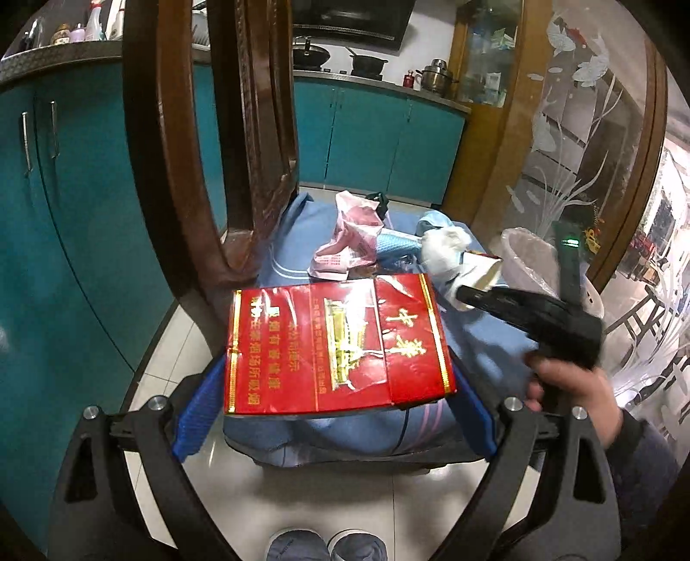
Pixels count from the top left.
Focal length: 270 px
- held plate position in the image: Not in frame
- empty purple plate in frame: No
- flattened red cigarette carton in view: Yes
